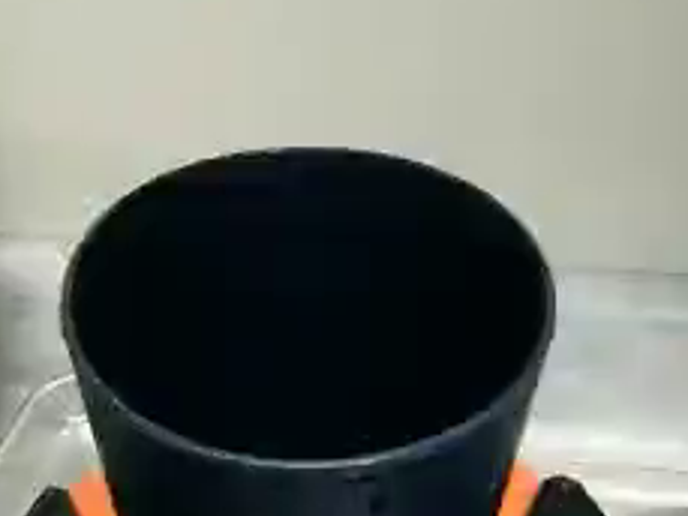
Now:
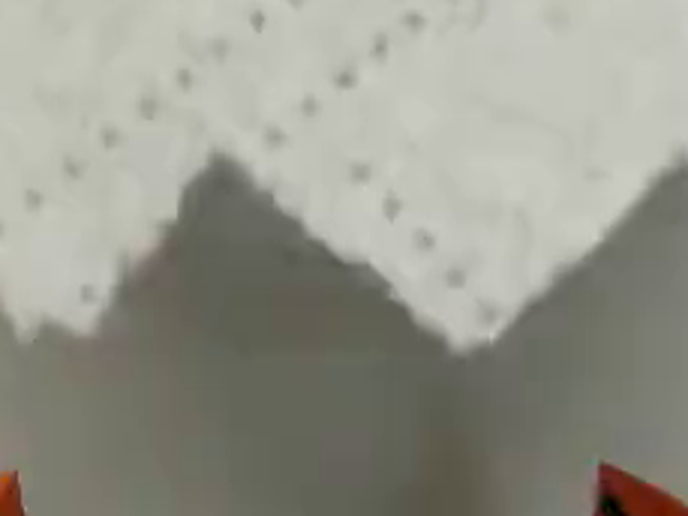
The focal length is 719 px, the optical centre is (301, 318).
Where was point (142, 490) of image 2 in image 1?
[574, 124]
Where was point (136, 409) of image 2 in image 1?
[604, 15]
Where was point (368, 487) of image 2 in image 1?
out of view
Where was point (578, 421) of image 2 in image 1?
out of view
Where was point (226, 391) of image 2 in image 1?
out of view
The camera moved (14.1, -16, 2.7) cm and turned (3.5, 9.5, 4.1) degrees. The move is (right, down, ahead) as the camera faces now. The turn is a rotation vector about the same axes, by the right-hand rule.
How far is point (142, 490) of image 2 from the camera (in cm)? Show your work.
Same point in image 1: (574, 124)
Lens distortion: small
Without the rotation = (574, 124) rotated by (-3.5, -9.5, -4.1) degrees = (430, 164)
Parallax in y = 164 - 490 = -326 px
Pixels from centre = 164 - 318 = -154 px
Depth = (focal length * move down - pixels from centre * move ahead) / parallax = (719 * (-16) - (-154) * 2.7) / (-326) = (-11504 - (-415.8)) / (-326) = -11088.2 / (-326) = 34.0 cm
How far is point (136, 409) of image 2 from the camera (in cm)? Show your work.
Same point in image 1: (604, 15)
Lens distortion: small
Without the rotation = (604, 15) rotated by (-3.5, -9.5, -4.1) degrees = (448, 64)
Parallax in y = 64 - 409 = -345 px
Pixels from centre = 64 - 318 = -254 px
Depth = (focal length * move down - pixels from centre * move ahead) / parallax = (719 * (-16) - (-254) * 2.7) / (-345) = (-11504 - (-685.8)) / (-345) = -10818.2 / (-345) = 31.4 cm
